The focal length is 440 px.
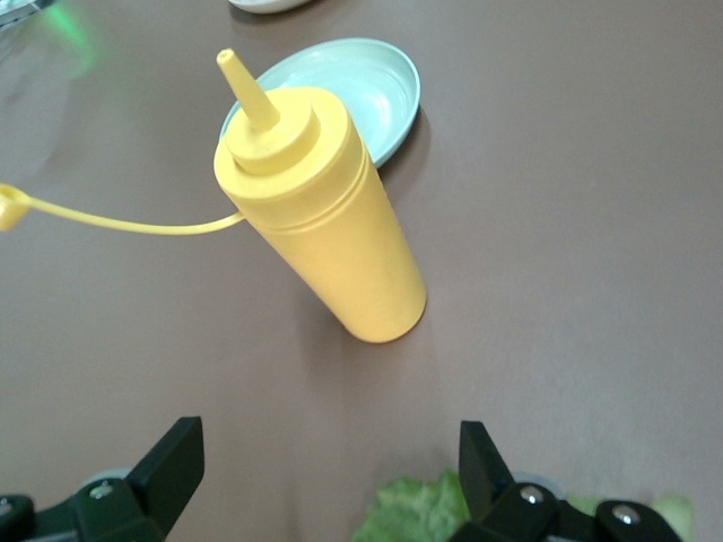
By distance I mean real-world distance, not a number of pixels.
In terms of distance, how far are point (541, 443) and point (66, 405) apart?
36.5 centimetres

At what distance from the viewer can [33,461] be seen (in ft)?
1.121

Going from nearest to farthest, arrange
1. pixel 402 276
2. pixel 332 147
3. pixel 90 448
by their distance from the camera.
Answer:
pixel 332 147 < pixel 402 276 < pixel 90 448

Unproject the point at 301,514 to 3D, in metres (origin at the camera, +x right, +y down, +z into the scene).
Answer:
(-0.038, 0.146, 0.263)

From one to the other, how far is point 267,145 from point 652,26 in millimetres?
378

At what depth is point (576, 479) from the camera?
0.230 m

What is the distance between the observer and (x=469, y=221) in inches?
12.84

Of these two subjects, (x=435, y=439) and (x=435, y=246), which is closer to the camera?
(x=435, y=439)

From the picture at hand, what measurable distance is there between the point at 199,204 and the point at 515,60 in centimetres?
32.7

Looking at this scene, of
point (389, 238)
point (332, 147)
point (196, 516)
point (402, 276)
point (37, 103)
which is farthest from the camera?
point (37, 103)

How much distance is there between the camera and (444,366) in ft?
0.918

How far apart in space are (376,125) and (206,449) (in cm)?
29.8

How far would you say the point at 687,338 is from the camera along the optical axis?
24.6cm

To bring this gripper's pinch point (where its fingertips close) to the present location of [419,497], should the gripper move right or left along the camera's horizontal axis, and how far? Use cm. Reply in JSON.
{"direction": "right", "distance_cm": 4.1}

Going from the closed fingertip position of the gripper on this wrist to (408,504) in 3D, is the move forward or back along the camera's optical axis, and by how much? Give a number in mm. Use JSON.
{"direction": "forward", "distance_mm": 75}

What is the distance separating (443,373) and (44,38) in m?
0.917

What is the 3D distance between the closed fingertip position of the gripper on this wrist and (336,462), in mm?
123

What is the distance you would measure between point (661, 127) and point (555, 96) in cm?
8.3

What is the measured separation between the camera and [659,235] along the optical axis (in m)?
0.279

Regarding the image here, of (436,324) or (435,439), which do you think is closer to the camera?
(435,439)

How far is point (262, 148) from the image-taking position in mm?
166

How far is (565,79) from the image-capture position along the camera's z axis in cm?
36.6

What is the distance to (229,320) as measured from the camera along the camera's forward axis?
1.147 feet

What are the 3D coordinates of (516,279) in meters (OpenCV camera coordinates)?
(0.102, 0.004, 0.293)

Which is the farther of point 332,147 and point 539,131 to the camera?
point 539,131

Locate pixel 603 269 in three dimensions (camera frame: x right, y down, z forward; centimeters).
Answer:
(15.4, -0.3, 27.9)

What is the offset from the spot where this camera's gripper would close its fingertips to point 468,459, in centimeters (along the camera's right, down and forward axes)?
(4.3, -0.2, -2.8)
